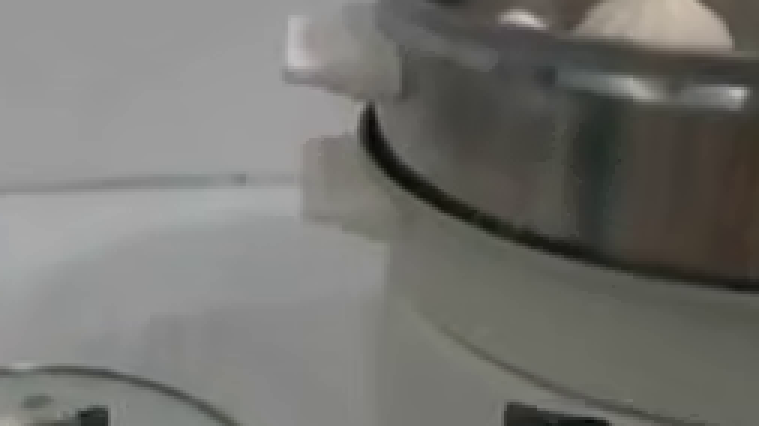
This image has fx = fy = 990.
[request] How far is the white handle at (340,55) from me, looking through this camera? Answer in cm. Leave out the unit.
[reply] 38.0
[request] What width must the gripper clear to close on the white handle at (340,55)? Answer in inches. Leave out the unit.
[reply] 1.7
